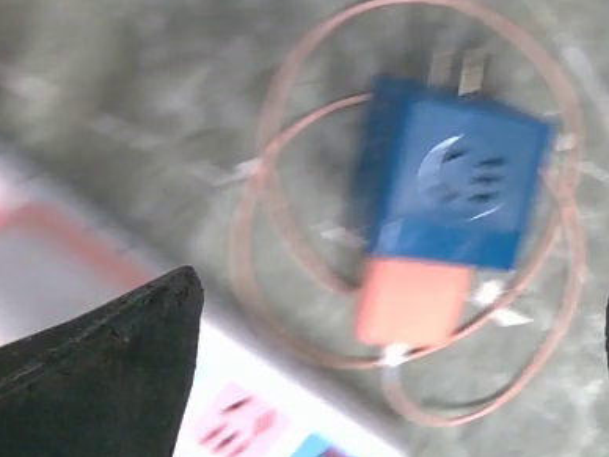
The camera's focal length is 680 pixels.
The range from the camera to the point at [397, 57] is 28.0 cm.
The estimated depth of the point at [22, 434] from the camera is 9.2 cm.
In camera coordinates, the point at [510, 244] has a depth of 24.5 cm.
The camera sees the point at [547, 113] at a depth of 29.3 cm.
